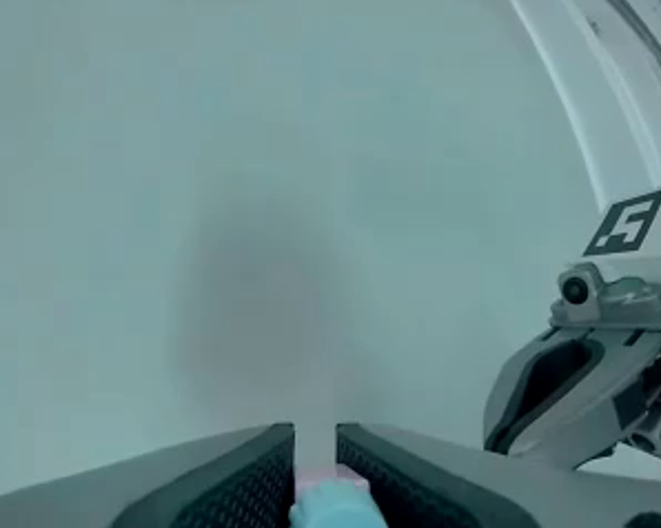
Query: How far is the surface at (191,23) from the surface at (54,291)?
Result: Somewhere around 45.5cm.
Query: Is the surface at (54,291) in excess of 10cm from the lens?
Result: Yes.
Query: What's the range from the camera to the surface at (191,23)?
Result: Its depth is about 44.5cm.
